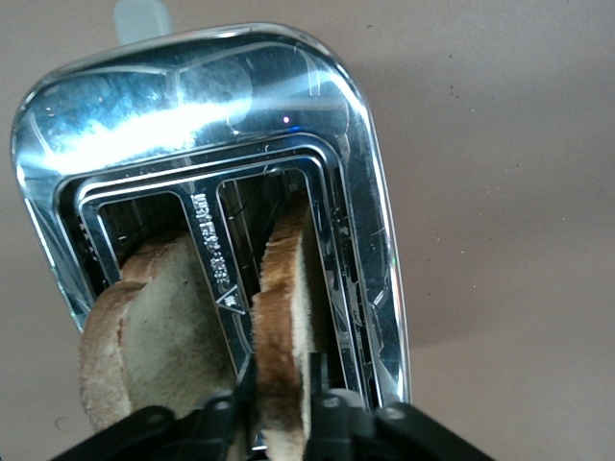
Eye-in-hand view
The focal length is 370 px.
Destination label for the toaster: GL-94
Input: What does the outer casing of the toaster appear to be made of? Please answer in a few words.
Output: Shiny, polished metal
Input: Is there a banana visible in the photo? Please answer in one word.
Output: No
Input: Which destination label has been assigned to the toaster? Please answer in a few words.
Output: Label GL-94
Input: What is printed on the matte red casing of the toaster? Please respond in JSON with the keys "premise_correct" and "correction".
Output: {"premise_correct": false, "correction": "The casing of the toaster is shiny and silver, not matte red."}
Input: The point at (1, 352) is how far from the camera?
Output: Maybe 393 mm.
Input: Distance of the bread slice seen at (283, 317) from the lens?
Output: Maybe 128 mm.
